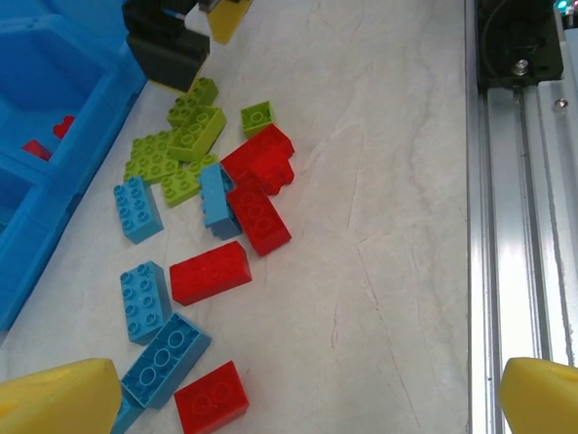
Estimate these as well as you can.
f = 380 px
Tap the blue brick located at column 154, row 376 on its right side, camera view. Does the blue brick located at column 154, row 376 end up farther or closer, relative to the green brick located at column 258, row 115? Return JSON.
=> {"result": "farther"}
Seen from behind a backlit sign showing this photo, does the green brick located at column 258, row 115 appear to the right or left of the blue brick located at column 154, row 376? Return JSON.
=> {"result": "left"}
